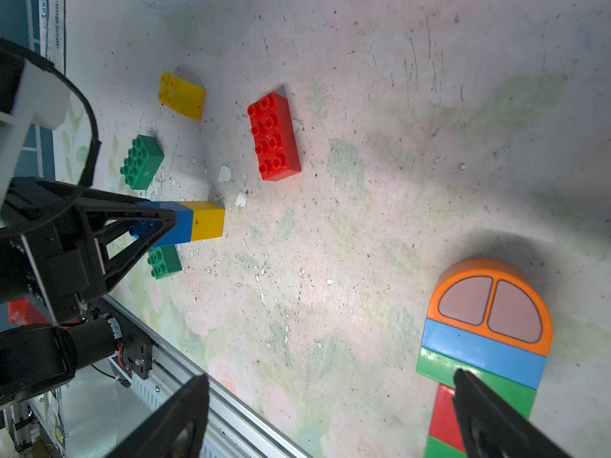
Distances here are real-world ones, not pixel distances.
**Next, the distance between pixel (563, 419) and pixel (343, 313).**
15.9 cm

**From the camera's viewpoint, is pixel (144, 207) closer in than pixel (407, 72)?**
no

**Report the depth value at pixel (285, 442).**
28.6 cm

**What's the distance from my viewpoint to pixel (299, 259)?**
25.2 cm

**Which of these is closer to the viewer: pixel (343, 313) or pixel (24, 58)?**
pixel (24, 58)

